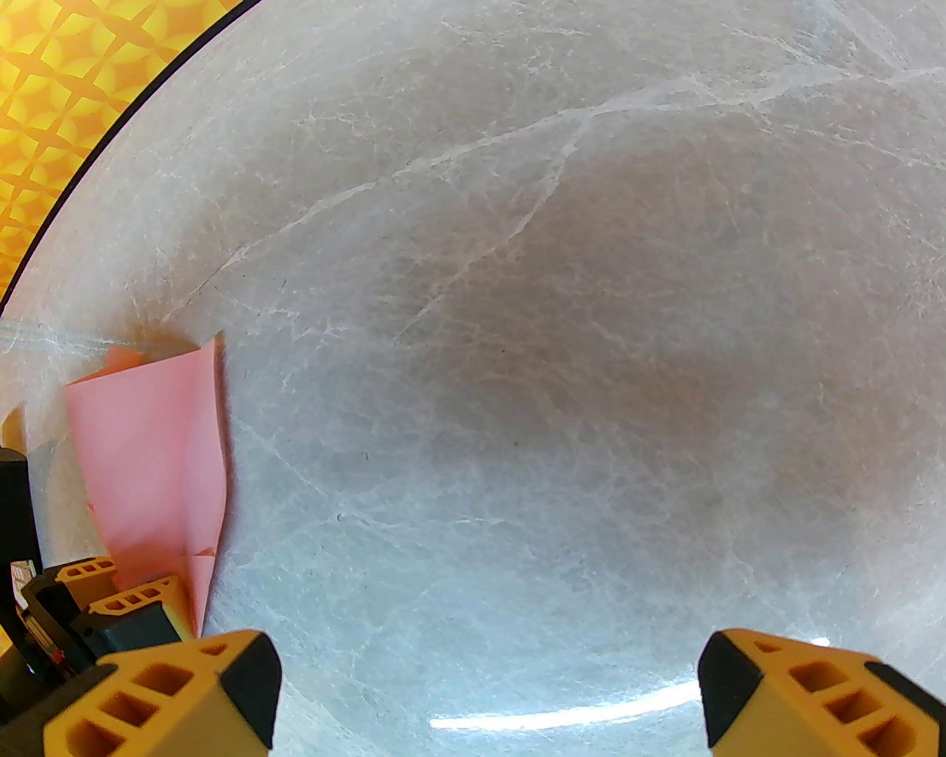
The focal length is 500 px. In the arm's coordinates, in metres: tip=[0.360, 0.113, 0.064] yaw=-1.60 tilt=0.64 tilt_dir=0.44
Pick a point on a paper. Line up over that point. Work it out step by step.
Paper: at (145, 424)
Where the gripper would land: (552, 579)
Error right in the picture ~ -0.203 m
Error up in the picture ~ 0.052 m
Picture right, in the arm's axes = (cos(yaw), sin(yaw)) = (cos(-1.60), sin(-1.60)) = (-0.029, -1.000)
Picture up, in the arm's axes = (-sin(yaw), cos(yaw)) = (1.000, -0.029)
Move = error right * picture right + error up * picture up = -0.203 * (-0.029, -1.000) + 0.052 * (1.000, -0.029) = (0.058, 0.201) m
Target = tip + move = (0.360, 0.113) + (0.058, 0.201) = (0.418, 0.314) m
Distance to move = sqrt(0.058**2 + 0.201**2) = 0.209 m
Already lined up (within 0.02 m)? 0.209 >= 0.02, so no
